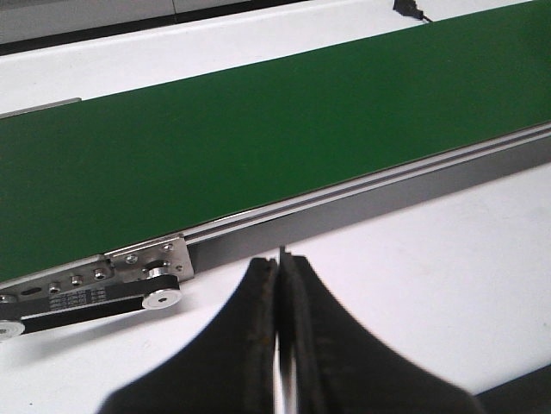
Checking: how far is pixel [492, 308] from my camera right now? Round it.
Approximately 13 in.
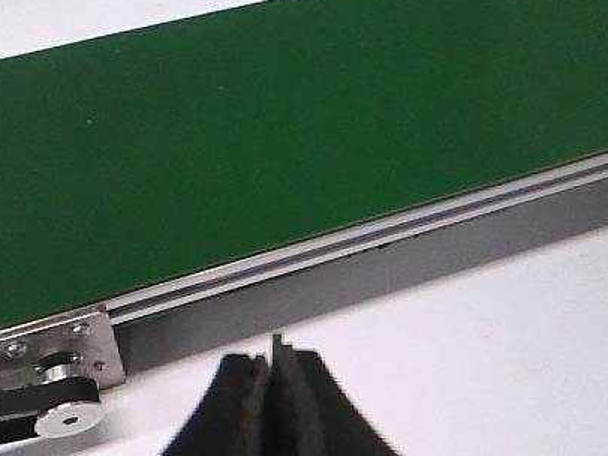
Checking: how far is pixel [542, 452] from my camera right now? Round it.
Approximately 13 in.
